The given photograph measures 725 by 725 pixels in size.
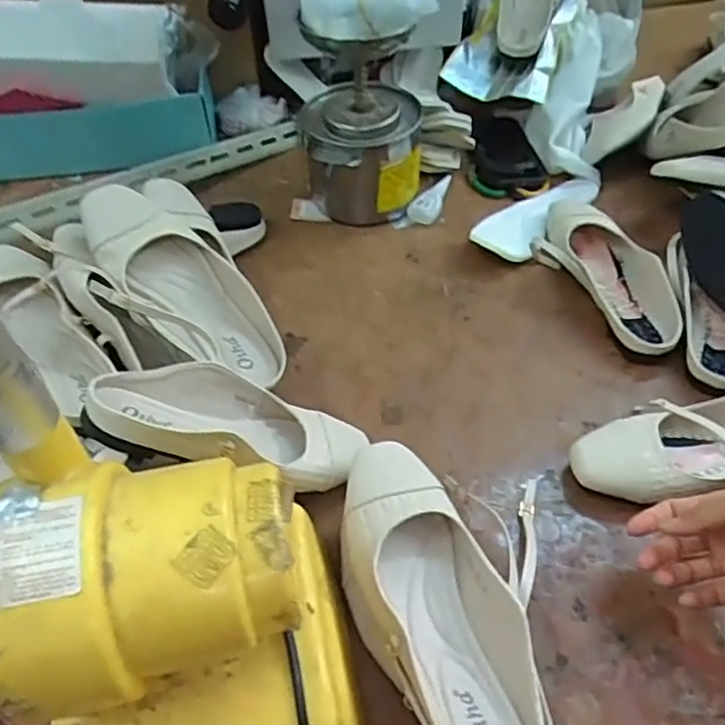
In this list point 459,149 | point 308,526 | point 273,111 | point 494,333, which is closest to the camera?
point 308,526

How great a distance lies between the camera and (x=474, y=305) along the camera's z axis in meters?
0.681

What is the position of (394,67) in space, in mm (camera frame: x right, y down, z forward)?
(45, -412, 896)

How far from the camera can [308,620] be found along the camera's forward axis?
399mm

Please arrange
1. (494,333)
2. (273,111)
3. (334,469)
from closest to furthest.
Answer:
1. (334,469)
2. (494,333)
3. (273,111)

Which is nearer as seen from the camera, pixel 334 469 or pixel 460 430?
pixel 334 469

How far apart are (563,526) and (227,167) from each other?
2.058 feet

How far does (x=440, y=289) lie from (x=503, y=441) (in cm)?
19.8

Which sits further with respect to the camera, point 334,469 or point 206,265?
point 206,265

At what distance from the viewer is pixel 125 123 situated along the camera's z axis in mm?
819

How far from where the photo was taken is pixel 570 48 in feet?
2.721

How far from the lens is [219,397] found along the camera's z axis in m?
0.531

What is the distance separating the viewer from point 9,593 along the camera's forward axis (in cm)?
29.2

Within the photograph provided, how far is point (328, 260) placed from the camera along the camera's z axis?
2.445 ft

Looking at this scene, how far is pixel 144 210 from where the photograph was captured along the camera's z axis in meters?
0.598

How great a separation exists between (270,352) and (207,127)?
432 mm

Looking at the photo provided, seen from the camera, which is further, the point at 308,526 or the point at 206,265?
the point at 206,265

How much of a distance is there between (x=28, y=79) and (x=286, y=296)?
16.39 inches

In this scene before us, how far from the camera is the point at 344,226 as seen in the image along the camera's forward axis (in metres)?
0.782

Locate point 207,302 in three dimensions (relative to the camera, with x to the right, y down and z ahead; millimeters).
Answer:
(-140, -54, 582)

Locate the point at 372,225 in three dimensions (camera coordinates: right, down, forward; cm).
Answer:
(1.2, -16.6, 77.4)

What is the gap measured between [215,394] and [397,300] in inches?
9.82

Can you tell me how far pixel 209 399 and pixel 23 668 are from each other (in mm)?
260
